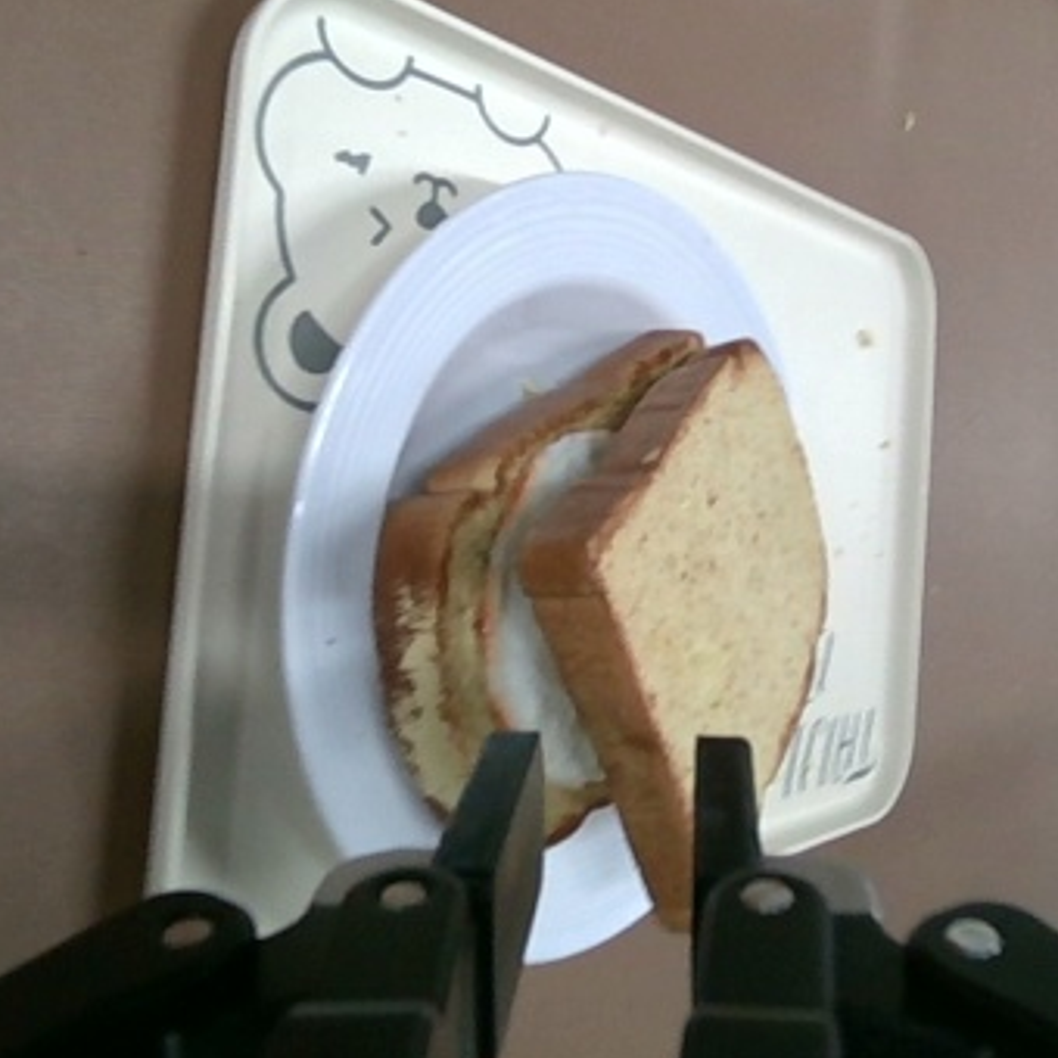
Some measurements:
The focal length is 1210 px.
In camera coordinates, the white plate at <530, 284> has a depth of 0.33 m.
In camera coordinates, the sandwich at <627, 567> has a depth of 0.27 m.
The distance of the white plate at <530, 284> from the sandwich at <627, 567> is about 0.10 m.
